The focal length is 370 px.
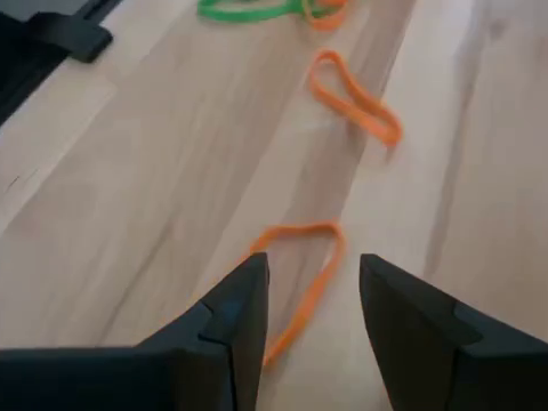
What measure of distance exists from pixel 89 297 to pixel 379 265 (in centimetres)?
12.0

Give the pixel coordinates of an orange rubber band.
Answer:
(298,274)

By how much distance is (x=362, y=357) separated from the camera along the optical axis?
0.468 feet

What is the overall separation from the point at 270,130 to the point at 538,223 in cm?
13.6

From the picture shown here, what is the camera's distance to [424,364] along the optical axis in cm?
6.7

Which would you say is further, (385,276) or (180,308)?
(180,308)

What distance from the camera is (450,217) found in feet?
0.561

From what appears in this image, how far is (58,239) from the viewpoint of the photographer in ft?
0.545

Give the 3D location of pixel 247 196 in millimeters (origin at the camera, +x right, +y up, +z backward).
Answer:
(-13, 4, -176)

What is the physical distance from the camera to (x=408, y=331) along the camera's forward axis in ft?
0.240

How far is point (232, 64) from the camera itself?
218mm

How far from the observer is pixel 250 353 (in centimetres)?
7.9

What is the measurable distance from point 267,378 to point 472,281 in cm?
9.5

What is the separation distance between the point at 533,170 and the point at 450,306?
150 millimetres

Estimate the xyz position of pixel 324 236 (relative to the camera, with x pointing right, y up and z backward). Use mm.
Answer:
(23, -14, -166)

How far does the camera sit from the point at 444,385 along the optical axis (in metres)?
0.061

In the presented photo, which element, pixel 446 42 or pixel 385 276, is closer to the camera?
pixel 385 276

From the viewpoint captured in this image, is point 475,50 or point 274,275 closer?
point 274,275
